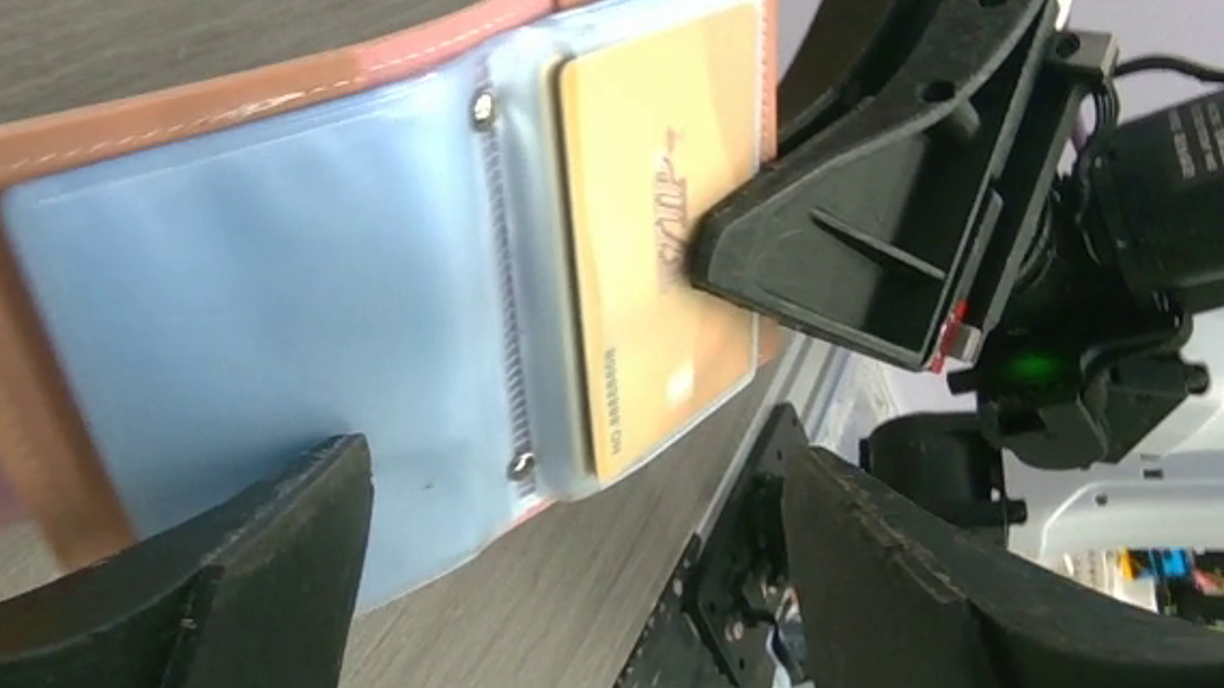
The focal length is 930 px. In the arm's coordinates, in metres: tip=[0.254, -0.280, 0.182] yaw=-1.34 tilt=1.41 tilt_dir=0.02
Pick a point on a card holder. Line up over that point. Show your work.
Card holder: pixel (295, 274)
Going straight down, the gripper lands at: (491, 475)
Error right in the image: about -0.050 m
Error up in the image: about 0.013 m
Image right, in the arm's axes = (cos(yaw), sin(yaw)) = (cos(-1.34), sin(-1.34)) = (0.229, -0.973)
Image up, in the arm's axes = (-sin(yaw), cos(yaw)) = (0.973, 0.229)
Move = error right * image right + error up * image up = -0.050 * (0.229, -0.973) + 0.013 * (0.973, 0.229) = (0.001, 0.052) m
New position = tip + move = (0.254, -0.280) + (0.001, 0.052) = (0.255, -0.228) m
Length of the move = sqrt(0.001^2 + 0.052^2) = 0.052 m
Lined up to begin with (within 0.02 m)? 0.052 >= 0.02, so no
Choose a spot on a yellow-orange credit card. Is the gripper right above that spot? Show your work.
Yellow-orange credit card: pixel (661, 93)
Going straight down, the gripper lands at: (491, 475)
Error right in the image: about -0.004 m
Error up in the image: about 0.059 m
Image right, in the arm's axes = (cos(yaw), sin(yaw)) = (cos(-1.34), sin(-1.34)) = (0.229, -0.973)
Image up, in the arm's axes = (-sin(yaw), cos(yaw)) = (0.973, 0.229)
Move = error right * image right + error up * image up = -0.004 * (0.229, -0.973) + 0.059 * (0.973, 0.229) = (0.056, 0.017) m
New position = tip + move = (0.254, -0.280) + (0.056, 0.017) = (0.310, -0.263) m
Length of the move = sqrt(0.056^2 + 0.017^2) = 0.059 m
Lined up (within 0.02 m)? 0.059 >= 0.02, so no
